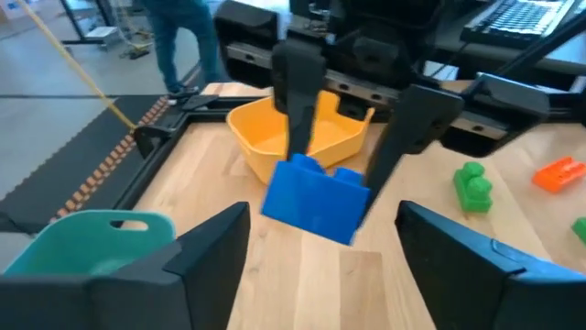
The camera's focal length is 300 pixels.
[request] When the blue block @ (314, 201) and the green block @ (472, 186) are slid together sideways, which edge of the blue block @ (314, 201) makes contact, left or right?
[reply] right
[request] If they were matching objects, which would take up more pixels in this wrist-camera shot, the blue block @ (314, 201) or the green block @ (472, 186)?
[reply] the blue block
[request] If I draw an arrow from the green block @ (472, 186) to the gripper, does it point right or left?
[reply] left
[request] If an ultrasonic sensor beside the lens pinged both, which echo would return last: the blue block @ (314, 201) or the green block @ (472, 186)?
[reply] the green block
